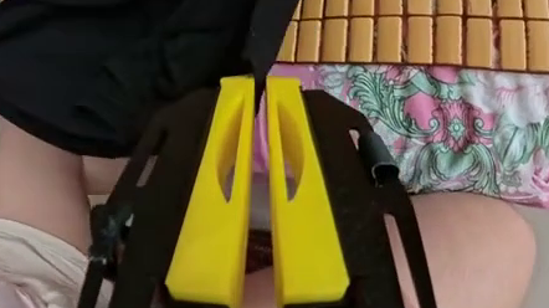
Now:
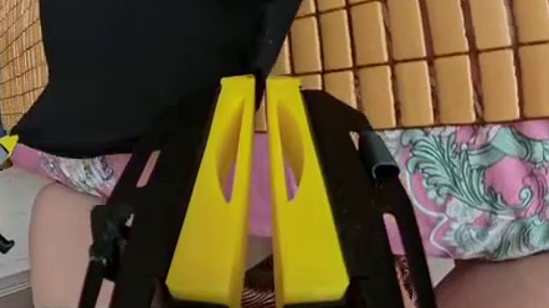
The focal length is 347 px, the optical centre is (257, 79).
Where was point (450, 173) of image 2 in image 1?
[379, 101]
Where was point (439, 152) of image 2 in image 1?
[372, 84]
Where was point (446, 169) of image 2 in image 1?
[376, 98]
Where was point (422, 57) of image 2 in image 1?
[370, 15]
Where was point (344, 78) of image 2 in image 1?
[314, 26]
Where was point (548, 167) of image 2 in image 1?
[451, 103]
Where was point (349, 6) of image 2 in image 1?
out of view
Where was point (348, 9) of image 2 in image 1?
out of view
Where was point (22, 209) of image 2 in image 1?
out of view
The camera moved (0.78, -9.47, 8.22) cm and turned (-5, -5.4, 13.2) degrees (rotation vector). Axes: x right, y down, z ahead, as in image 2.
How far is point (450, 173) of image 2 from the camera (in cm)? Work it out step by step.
Same point in image 1: (379, 101)
Lens distortion: too large to triangulate
Depth by eye ≈ 20.0 cm
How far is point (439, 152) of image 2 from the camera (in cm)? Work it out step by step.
Same point in image 1: (372, 84)
Lens distortion: too large to triangulate
Depth by eye ≈ 20.4 cm
